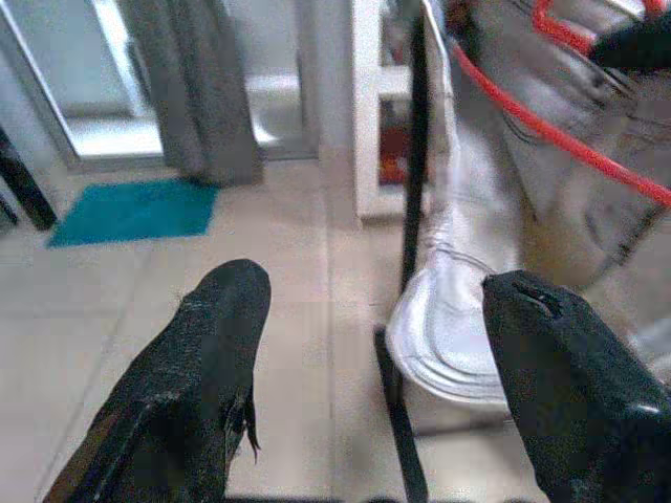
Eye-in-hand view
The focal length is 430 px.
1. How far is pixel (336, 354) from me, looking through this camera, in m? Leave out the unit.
1.012
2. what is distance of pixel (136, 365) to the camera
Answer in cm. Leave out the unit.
6.5
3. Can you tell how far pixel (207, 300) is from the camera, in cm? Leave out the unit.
7.7
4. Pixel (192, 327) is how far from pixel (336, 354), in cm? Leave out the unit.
97.2
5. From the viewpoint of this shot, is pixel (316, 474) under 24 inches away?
no
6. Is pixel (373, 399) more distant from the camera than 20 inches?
yes
